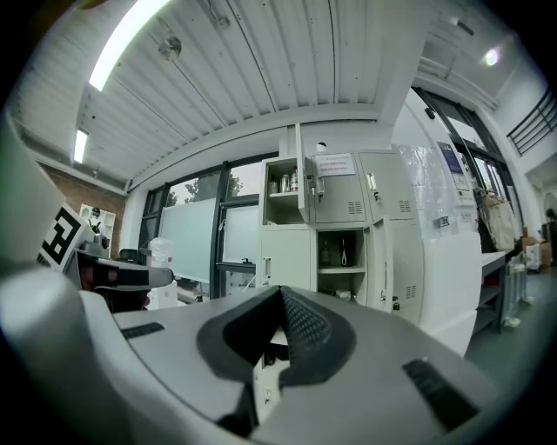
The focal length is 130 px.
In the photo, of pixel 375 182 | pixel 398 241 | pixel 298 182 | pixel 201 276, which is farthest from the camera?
pixel 201 276

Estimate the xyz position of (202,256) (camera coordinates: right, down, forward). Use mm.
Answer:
(-1153, 499, 1731)

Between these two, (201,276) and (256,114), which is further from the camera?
(201,276)

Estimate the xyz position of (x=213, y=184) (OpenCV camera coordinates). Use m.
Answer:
(-1.091, -0.617, 1.952)

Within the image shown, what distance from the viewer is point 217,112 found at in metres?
1.31

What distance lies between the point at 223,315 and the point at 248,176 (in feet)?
6.43

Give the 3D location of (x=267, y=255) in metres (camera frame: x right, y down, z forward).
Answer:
(-0.073, 0.174, 0.693)

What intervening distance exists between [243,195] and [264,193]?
3.203 ft

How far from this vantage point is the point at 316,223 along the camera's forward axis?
0.66m

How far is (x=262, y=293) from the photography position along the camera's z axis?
0.10 meters

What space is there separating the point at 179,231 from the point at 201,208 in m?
0.64

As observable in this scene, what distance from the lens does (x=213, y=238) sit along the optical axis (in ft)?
5.28

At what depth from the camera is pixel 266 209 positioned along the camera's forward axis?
788 millimetres

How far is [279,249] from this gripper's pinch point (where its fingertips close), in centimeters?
58.2

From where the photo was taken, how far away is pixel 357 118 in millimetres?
1180

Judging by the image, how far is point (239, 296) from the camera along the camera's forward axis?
3.42 inches

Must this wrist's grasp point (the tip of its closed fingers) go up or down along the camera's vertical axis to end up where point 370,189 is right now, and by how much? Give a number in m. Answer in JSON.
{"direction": "up", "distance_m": 0.230}

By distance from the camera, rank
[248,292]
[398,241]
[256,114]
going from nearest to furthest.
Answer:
[248,292], [398,241], [256,114]

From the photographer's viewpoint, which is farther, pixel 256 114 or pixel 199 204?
pixel 199 204

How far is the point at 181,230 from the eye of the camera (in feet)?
6.46

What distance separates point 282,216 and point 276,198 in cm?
31.3

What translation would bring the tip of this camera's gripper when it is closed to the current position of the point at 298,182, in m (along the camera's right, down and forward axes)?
(0.071, -0.197, 0.355)

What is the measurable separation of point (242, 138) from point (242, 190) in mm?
713

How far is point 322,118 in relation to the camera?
1.27m

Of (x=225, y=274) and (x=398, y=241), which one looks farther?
(x=225, y=274)

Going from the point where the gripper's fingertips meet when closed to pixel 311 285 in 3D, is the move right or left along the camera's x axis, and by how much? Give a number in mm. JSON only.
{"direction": "right", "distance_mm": 154}

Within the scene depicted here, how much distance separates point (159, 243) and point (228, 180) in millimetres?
1279
